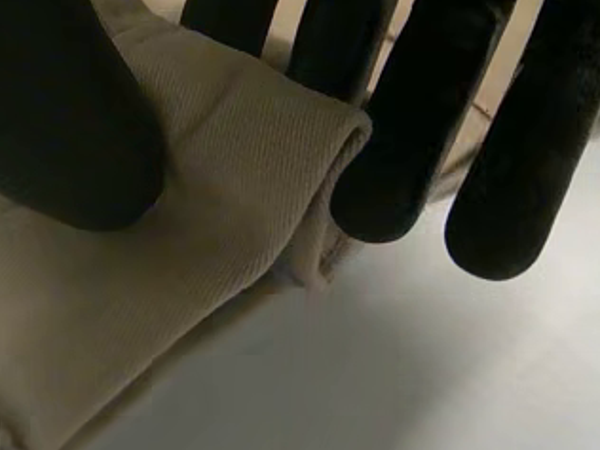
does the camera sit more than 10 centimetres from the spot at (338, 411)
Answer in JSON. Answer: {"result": true}
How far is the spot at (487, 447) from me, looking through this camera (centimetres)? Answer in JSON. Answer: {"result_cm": 32.4}
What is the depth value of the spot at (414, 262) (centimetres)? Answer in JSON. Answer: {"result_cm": 37.3}
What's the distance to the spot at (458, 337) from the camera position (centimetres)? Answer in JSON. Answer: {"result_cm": 35.5}
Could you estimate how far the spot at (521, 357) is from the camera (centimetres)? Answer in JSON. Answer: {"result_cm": 35.8}
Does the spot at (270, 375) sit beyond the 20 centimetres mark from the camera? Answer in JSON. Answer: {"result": true}
